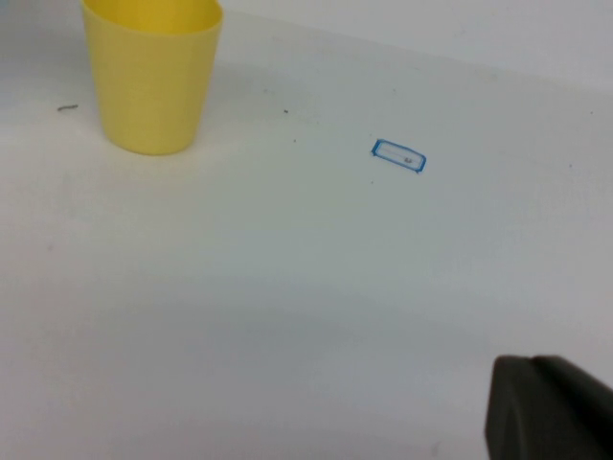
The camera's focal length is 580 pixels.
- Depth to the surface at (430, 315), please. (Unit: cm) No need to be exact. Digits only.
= 30
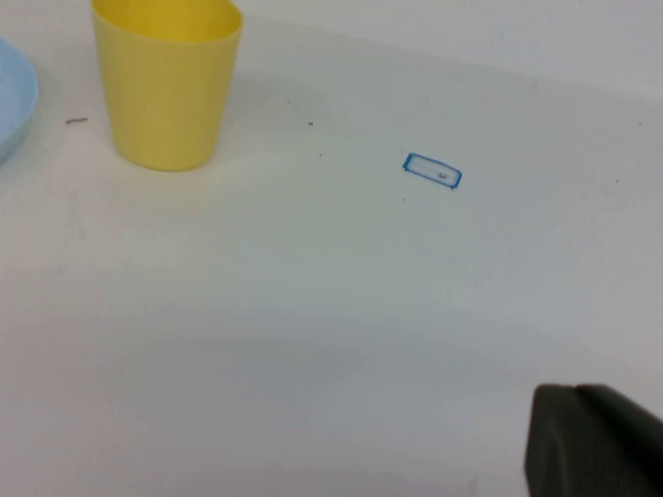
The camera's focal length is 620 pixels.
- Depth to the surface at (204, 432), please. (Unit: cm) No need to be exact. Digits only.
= 24
